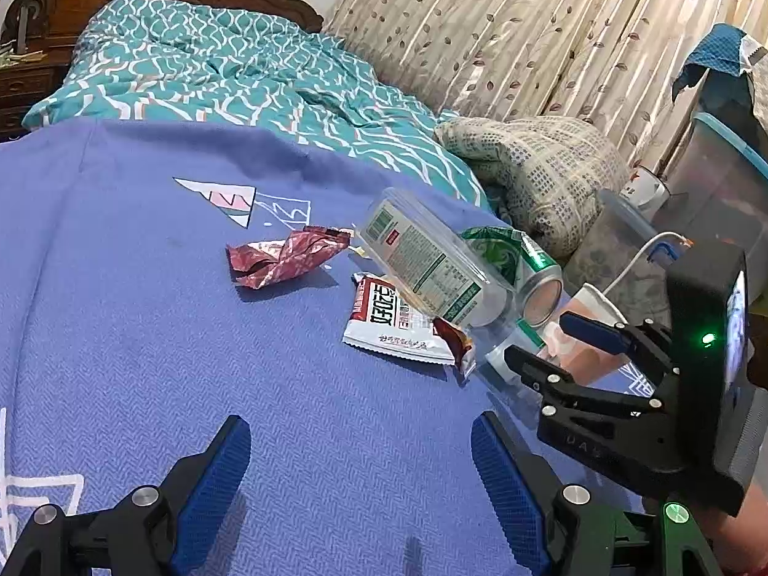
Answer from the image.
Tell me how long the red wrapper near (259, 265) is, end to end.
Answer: 8.5 cm.
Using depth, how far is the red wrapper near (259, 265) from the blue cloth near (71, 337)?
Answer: 12.9 cm.
